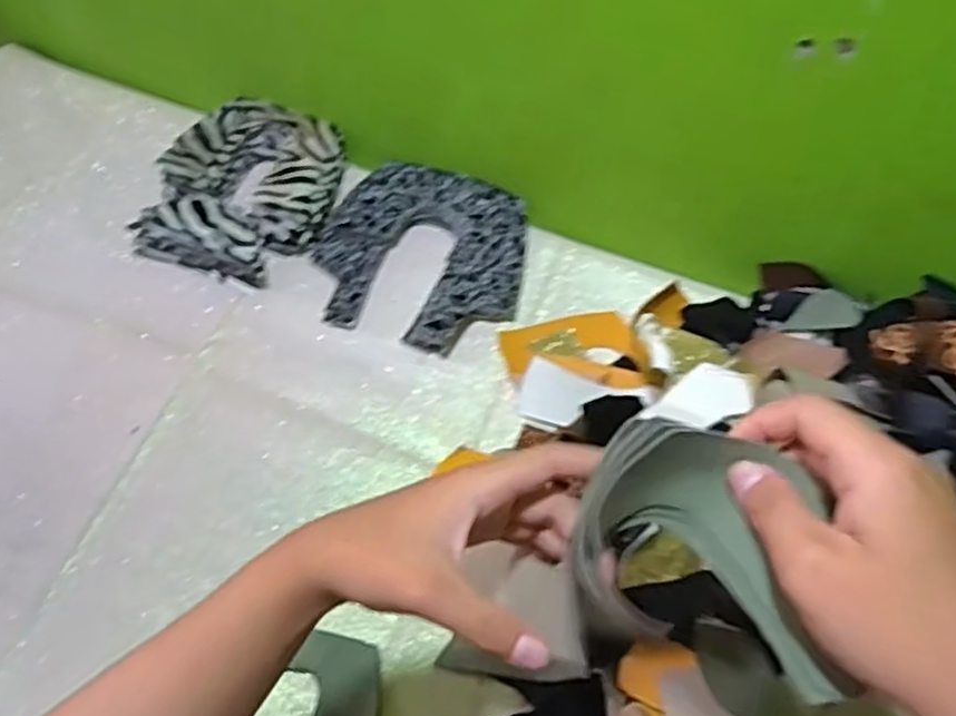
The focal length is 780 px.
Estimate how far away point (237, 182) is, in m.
0.749
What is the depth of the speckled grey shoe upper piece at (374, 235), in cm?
74.6
